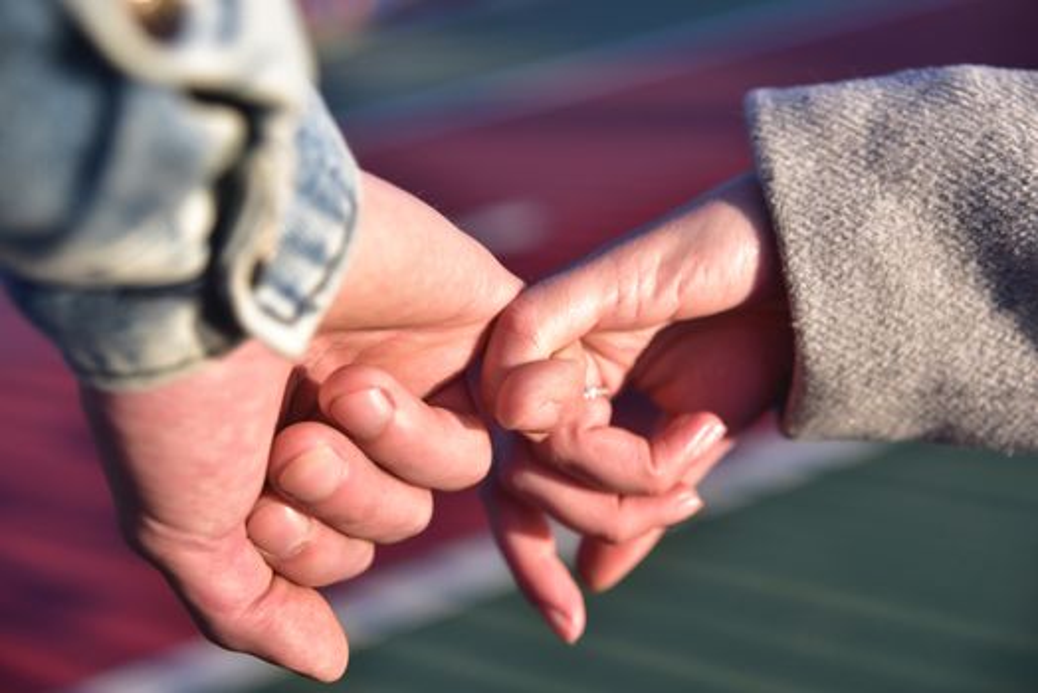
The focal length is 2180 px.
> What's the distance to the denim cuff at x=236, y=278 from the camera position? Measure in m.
It's 0.639 m away.
